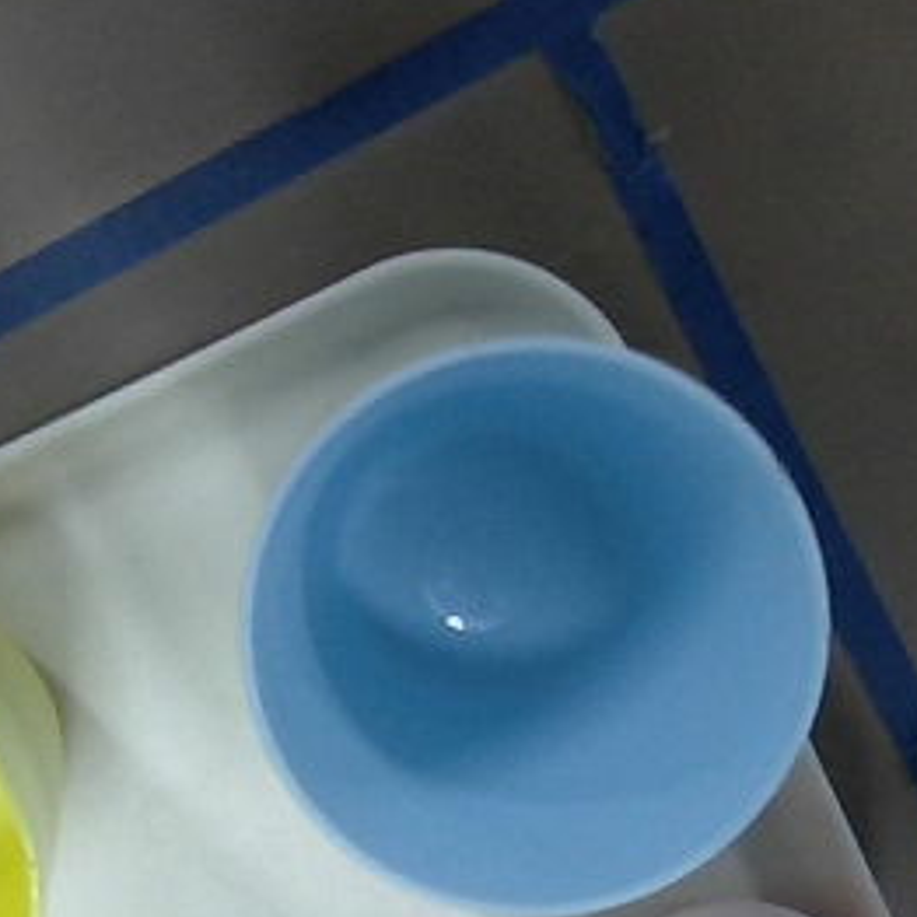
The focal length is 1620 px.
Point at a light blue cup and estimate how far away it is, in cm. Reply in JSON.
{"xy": [537, 603], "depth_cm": 27.4}
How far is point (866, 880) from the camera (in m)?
0.292
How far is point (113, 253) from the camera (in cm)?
27.1
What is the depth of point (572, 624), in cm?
27.4
